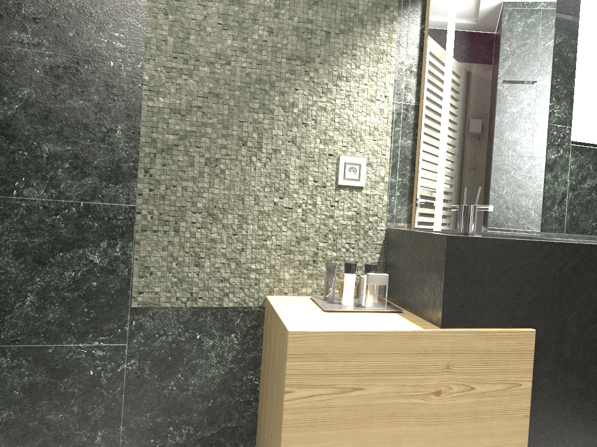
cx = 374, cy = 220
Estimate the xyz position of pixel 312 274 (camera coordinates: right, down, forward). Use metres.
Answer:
(-0.27, 0.24, 2.23)

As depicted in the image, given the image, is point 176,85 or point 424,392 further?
point 176,85

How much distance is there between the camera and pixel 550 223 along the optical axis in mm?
2611

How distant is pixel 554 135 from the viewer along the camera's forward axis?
2.60 metres

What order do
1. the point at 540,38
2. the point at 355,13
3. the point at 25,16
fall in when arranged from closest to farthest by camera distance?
the point at 25,16 < the point at 355,13 < the point at 540,38

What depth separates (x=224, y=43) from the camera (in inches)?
82.2

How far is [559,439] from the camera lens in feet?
6.28

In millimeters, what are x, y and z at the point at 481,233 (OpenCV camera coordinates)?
(488, 64, 2336)

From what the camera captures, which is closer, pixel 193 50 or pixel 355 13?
pixel 193 50

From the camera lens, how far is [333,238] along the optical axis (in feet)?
7.39

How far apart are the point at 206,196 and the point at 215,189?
5 cm

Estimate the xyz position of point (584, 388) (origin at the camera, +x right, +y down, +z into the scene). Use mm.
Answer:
(799, 645, 1944)

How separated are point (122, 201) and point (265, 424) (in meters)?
1.02

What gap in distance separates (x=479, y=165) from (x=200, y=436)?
5.61 feet

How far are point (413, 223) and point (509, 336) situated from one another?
729 millimetres

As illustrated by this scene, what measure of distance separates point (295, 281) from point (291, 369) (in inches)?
26.5

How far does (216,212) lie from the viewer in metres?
2.10

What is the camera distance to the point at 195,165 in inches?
81.3

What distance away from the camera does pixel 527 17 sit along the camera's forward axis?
8.15 ft

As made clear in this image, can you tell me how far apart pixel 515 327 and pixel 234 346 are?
3.75 feet

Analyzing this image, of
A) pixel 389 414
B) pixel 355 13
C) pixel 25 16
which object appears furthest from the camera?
pixel 355 13

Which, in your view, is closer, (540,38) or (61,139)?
(61,139)

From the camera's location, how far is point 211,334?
211 centimetres
